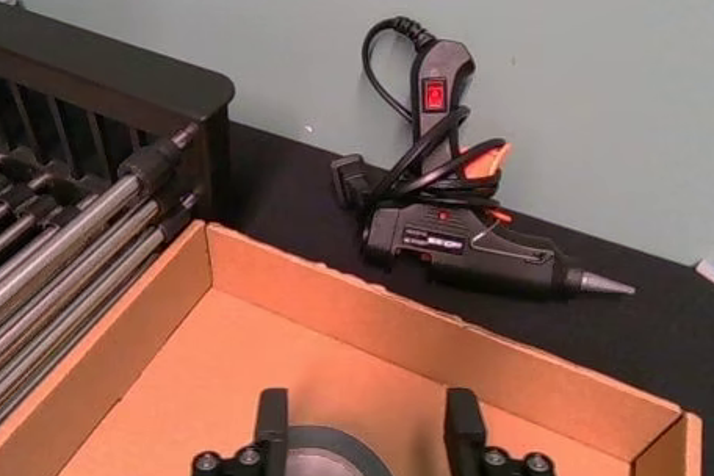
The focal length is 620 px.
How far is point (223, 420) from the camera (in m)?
0.235
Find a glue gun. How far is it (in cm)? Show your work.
Location: (492, 257)
Opposite edges: (365, 255), (504, 159)
Span in pixels = √((504 - 365)² + (255 - 159)²) = 169 px
Actual span ≈ 7.8 cm
Depth = focal length × actual span / span in pixels = 620 × 7.8 / 169 = 28.6 cm
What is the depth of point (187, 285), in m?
0.260
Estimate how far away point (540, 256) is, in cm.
27.4
